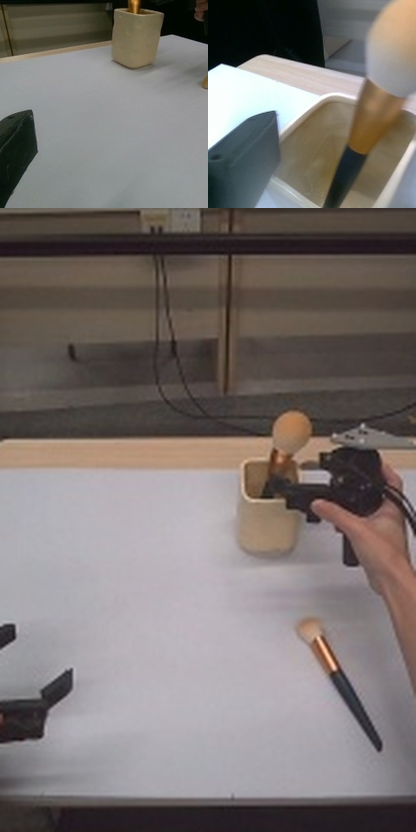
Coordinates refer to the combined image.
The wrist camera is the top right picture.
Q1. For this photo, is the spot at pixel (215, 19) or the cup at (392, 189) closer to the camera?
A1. the cup at (392, 189)

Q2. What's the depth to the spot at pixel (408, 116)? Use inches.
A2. 5.1 inches

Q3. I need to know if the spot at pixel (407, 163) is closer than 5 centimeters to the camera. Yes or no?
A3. no

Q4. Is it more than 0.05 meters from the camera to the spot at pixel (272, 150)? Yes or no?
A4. yes

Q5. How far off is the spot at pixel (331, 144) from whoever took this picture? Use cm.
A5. 18.2 centimeters

